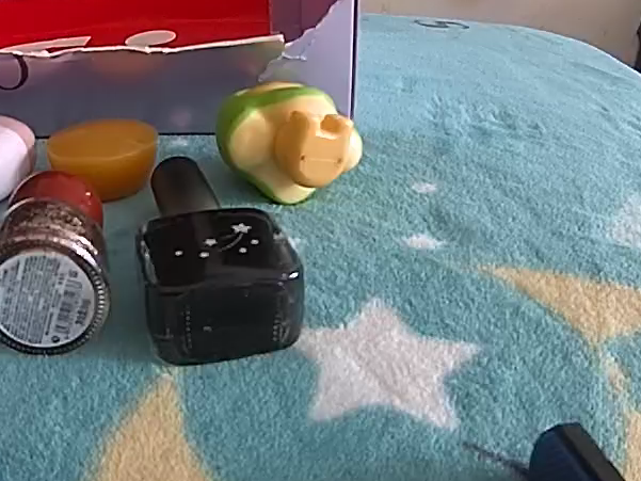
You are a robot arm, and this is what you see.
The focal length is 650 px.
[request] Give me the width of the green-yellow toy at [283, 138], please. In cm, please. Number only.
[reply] 4
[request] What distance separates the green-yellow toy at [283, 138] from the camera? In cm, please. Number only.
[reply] 19
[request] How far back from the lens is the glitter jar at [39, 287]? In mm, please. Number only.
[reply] 133
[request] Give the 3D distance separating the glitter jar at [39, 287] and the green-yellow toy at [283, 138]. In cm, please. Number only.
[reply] 9
